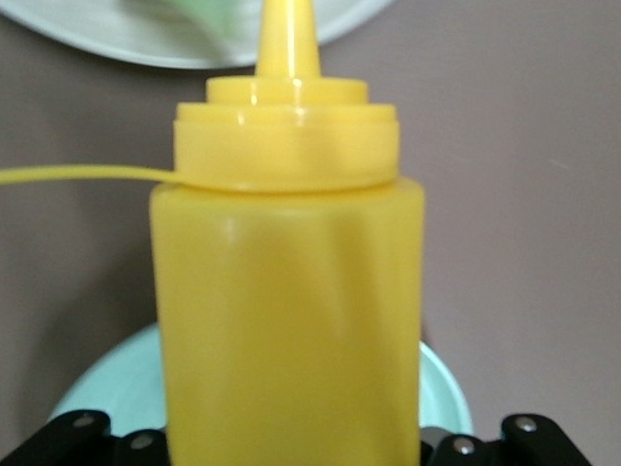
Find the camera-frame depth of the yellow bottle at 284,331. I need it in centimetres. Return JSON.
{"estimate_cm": 7.7}
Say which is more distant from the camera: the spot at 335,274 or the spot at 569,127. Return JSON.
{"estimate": "spot at 569,127"}
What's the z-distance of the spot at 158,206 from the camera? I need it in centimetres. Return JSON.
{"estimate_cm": 8.1}
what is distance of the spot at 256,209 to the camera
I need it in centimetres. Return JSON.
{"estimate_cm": 7.4}
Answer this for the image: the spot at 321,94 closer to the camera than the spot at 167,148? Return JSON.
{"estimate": true}
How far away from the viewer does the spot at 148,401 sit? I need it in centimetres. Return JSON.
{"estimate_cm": 23.1}
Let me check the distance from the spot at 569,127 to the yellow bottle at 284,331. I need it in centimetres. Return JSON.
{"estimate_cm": 20.2}
